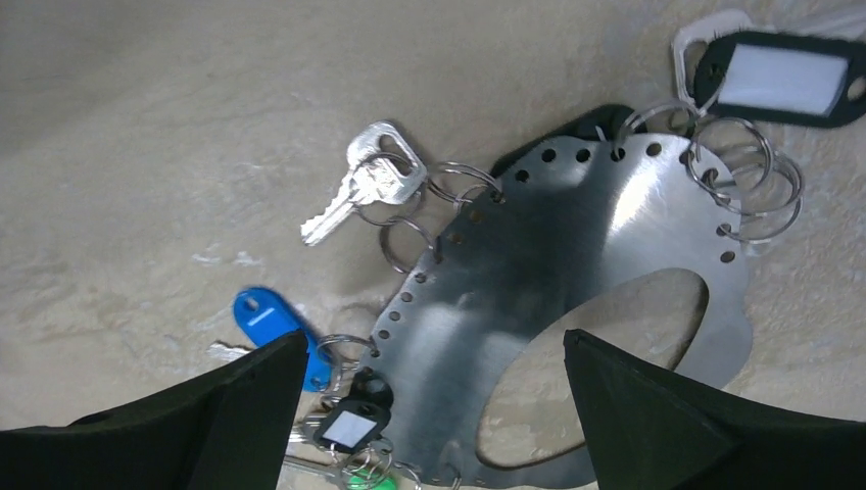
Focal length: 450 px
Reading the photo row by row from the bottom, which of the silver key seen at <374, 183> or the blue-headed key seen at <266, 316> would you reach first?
The blue-headed key.
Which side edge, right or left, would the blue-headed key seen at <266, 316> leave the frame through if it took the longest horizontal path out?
Right.
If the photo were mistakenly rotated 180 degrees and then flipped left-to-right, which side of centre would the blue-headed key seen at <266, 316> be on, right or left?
Left.
